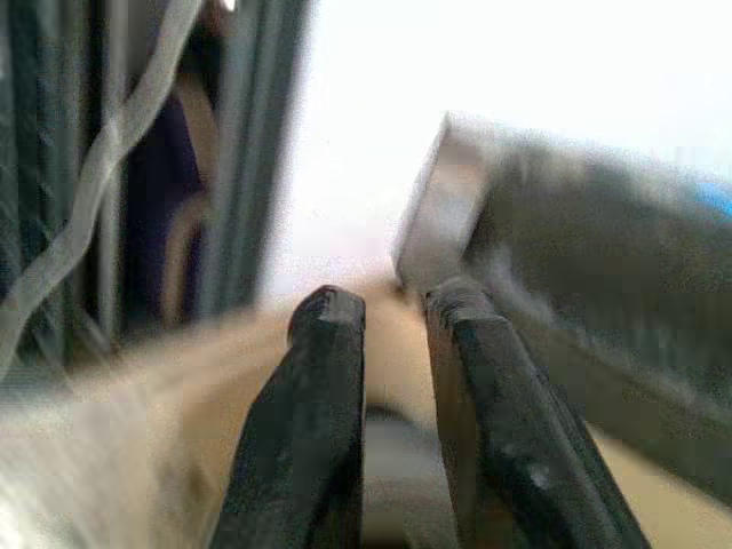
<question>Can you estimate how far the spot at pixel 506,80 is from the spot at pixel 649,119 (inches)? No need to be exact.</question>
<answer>5 inches</answer>
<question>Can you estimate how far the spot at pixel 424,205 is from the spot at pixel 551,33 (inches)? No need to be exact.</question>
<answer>8 inches</answer>
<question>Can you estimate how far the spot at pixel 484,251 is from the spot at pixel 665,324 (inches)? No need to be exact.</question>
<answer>5 inches</answer>
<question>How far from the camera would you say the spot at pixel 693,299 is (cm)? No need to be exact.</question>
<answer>26 centimeters</answer>
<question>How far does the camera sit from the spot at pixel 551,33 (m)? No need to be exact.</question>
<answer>0.41 meters</answer>
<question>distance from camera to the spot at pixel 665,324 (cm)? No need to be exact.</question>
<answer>27 centimeters</answer>
